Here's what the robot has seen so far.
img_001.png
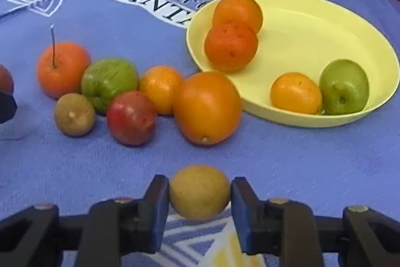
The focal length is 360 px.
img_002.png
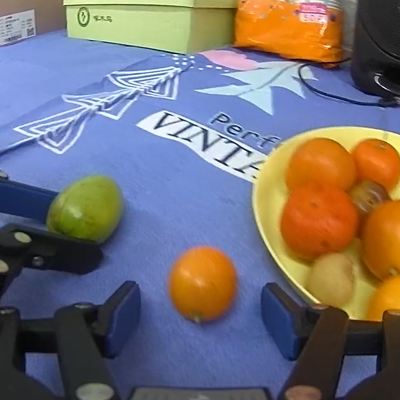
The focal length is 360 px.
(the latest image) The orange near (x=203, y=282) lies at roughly 5.6 in from the camera.
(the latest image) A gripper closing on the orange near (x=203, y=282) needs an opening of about 1.2 in.
